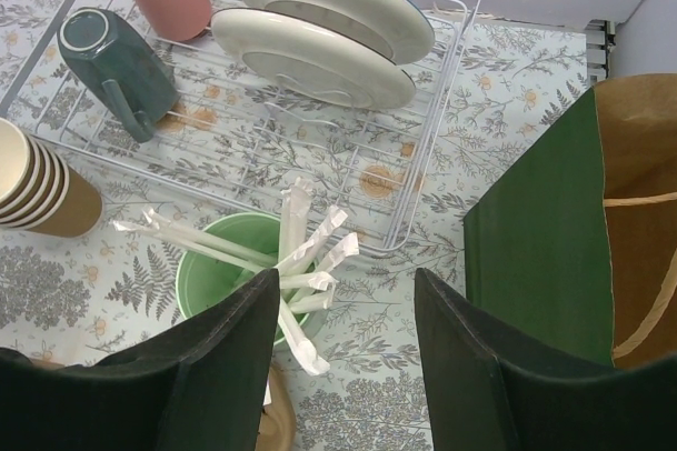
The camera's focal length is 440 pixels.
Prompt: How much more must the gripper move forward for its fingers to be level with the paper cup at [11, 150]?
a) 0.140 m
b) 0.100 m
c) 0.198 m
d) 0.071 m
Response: c)

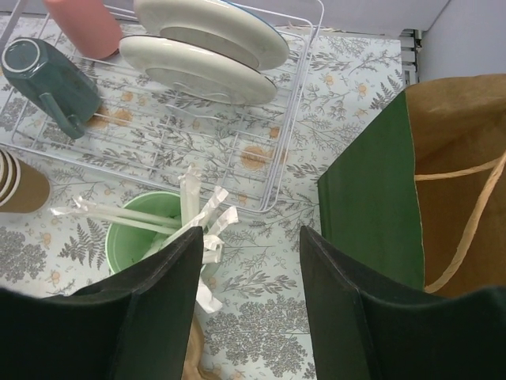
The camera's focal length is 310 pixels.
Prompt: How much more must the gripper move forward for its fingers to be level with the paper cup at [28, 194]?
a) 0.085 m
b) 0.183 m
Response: b)

